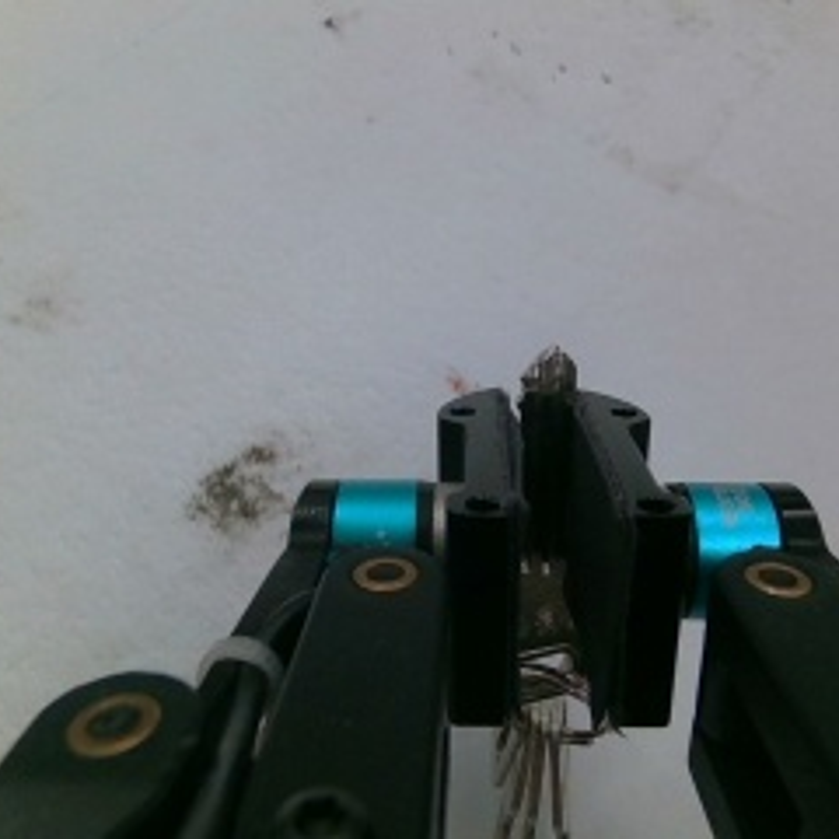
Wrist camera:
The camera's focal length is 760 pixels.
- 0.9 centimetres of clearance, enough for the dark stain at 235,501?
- Nope
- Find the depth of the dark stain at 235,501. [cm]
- About 16.9 centimetres
